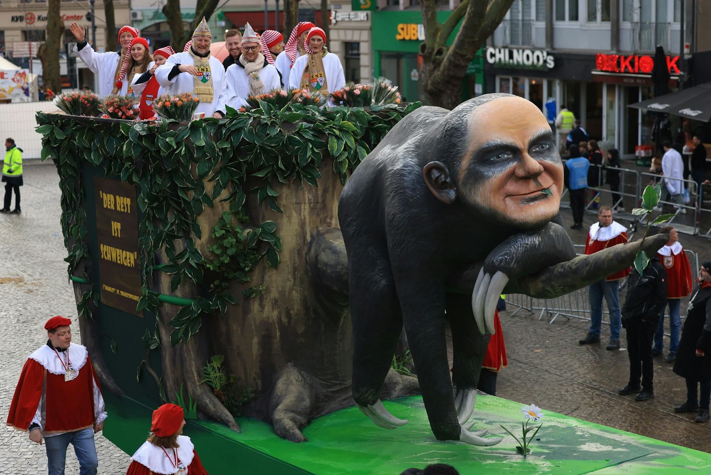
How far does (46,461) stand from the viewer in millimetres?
8689

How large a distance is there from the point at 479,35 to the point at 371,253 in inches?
423

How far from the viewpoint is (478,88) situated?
3297 cm

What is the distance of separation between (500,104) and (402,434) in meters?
2.38

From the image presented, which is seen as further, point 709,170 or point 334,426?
point 709,170

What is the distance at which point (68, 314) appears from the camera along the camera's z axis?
13330mm

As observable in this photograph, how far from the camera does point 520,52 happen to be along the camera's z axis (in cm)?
2987

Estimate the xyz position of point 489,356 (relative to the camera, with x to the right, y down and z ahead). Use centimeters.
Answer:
(123, 110, 881)

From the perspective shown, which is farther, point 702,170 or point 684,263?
point 702,170

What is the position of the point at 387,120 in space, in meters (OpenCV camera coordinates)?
(0.23, -0.84, 6.88)

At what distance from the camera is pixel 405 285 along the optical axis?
5078mm

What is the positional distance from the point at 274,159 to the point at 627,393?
5.27 m

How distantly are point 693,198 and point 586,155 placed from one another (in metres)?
2.28

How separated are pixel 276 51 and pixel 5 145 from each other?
19201 mm

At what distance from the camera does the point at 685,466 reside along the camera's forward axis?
5.26 m

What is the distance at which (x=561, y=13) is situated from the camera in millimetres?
28701

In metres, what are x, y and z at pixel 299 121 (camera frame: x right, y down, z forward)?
(-0.38, -0.79, 6.54)

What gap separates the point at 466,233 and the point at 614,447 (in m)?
1.77

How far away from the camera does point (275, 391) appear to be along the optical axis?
656 centimetres

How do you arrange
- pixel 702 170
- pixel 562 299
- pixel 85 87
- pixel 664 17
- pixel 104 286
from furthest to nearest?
1. pixel 664 17
2. pixel 702 170
3. pixel 562 299
4. pixel 85 87
5. pixel 104 286

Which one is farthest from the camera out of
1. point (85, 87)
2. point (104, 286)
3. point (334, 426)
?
point (85, 87)

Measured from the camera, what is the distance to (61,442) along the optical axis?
7.33m

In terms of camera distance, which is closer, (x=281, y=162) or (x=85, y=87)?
(x=281, y=162)
